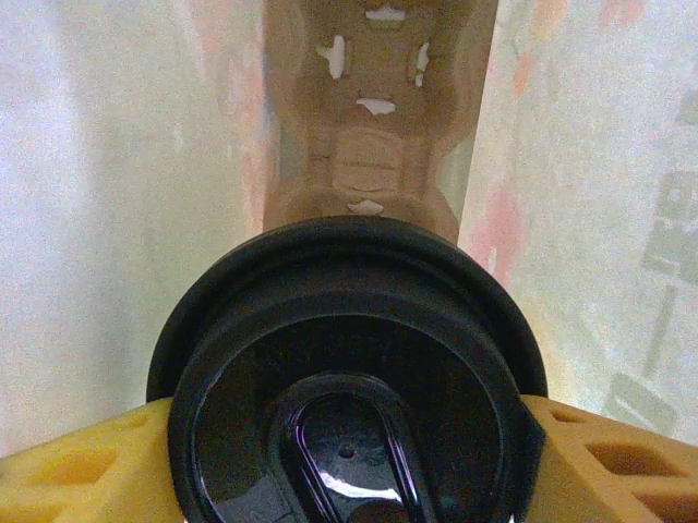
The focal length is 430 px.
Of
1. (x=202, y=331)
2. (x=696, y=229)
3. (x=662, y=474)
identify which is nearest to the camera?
(x=662, y=474)

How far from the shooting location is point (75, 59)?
0.21m

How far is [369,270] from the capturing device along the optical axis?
8.0 centimetres

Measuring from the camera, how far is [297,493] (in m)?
0.08

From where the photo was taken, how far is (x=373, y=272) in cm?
8.0

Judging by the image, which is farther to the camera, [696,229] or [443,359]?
[696,229]

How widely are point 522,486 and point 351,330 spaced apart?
4.7cm

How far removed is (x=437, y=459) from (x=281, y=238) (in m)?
0.05

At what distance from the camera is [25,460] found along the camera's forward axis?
67 millimetres

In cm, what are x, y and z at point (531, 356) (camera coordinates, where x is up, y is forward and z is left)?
(-2.0, 9.2, -4.0)

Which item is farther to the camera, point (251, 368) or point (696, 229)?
point (696, 229)

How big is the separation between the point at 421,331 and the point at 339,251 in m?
0.02

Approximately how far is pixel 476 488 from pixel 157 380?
0.07 metres

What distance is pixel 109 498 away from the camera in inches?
2.37

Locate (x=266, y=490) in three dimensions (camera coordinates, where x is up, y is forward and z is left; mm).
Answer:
(-45, 84, 15)

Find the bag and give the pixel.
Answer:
(108, 163)

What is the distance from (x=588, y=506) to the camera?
0.06 meters

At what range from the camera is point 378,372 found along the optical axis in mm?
79
